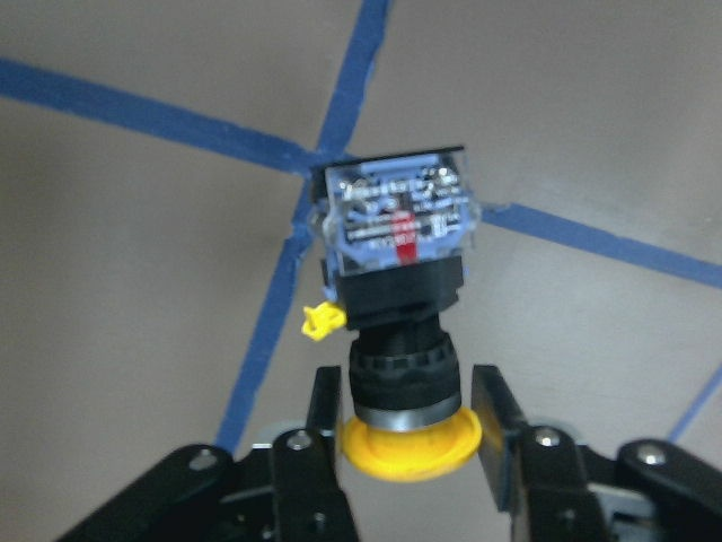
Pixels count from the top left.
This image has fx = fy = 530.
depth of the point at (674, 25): 177 mm
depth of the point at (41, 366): 167 mm
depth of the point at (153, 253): 161 mm
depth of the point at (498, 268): 202 mm
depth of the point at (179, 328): 175 mm
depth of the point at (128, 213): 154 mm
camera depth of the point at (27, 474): 184 mm
